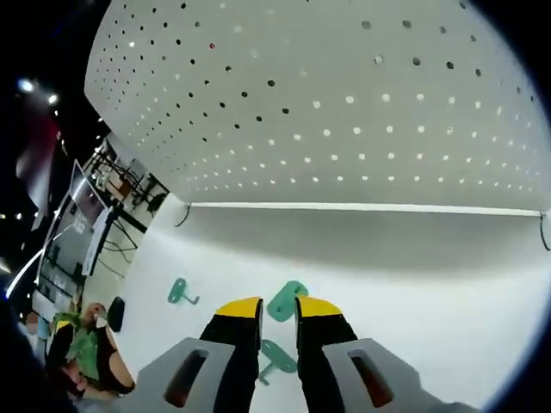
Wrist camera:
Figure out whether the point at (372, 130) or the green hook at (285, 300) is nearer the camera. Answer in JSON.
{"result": "point at (372, 130)"}

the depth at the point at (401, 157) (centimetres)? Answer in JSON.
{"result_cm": 11.9}

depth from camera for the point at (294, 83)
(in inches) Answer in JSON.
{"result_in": 4.0}

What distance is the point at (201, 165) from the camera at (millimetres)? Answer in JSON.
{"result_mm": 224}

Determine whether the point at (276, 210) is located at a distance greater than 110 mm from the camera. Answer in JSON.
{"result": true}

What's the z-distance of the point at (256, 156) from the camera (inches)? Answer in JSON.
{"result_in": 7.1}

